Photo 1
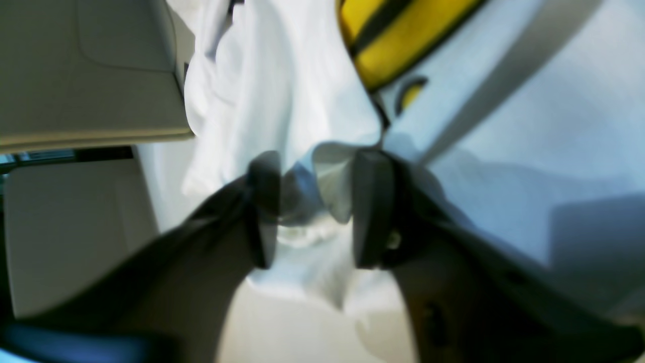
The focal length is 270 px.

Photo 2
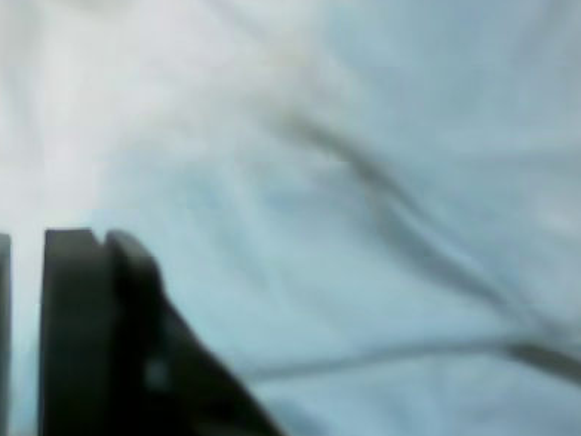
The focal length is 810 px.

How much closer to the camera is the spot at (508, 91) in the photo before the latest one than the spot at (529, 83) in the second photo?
12.2 cm

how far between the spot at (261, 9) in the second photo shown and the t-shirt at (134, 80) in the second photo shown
3.0 cm

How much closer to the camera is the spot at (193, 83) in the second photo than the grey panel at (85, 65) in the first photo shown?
15.0 cm

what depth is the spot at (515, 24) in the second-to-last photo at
6.9 cm

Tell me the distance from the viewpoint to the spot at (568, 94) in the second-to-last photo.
6.5 cm

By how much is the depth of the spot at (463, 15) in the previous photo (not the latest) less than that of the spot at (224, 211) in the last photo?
9.7 cm

